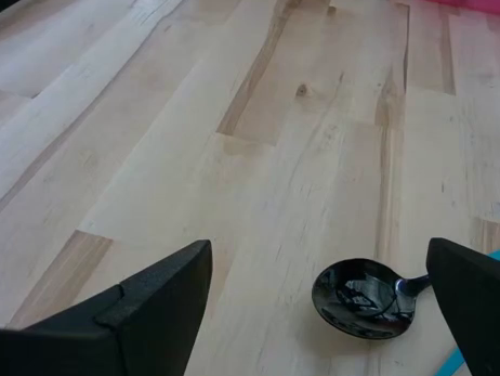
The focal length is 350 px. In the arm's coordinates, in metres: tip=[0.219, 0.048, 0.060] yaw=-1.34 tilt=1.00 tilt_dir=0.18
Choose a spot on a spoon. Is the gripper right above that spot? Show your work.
Spoon: pixel (364, 297)
Where the gripper would land: (295, 326)
Error right in the image ≈ 0.028 m
Error up in the image ≈ 0.007 m
Image right, in the arm's axes = (cos(yaw), sin(yaw)) = (cos(-1.34), sin(-1.34)) = (0.229, -0.973)
Image up, in the arm's axes = (-sin(yaw), cos(yaw)) = (0.973, 0.229)
Move = error right * image right + error up * image up = 0.028 * (0.229, -0.973) + 0.007 * (0.973, 0.229) = (0.013, -0.026) m
Goal = tip + move = (0.219, 0.048) + (0.013, -0.026) = (0.232, 0.022) m
Length of the move = sqrt(0.013^2 + (-0.026)^2) = 0.029 m
Lined up (within 0.02 m)? 0.029 >= 0.02, so no
